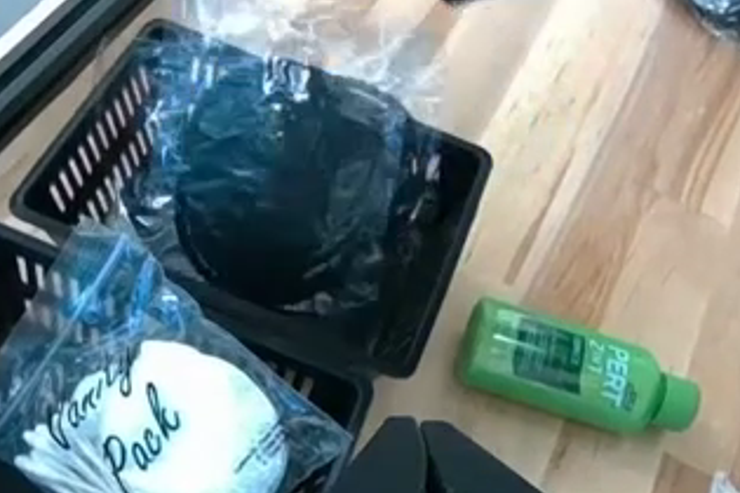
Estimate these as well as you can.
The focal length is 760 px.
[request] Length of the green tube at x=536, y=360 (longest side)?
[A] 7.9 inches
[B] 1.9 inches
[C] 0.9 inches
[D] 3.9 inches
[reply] D
